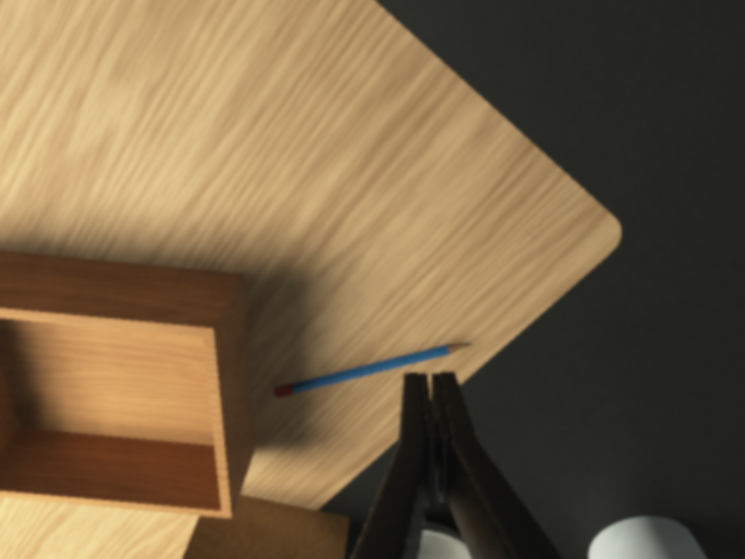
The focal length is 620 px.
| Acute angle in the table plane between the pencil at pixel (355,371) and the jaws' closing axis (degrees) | 19 degrees |
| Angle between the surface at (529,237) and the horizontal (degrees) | 0 degrees |
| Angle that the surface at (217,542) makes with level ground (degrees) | 90 degrees |
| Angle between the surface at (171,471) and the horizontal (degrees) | 90 degrees |
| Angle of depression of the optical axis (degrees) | 60 degrees |
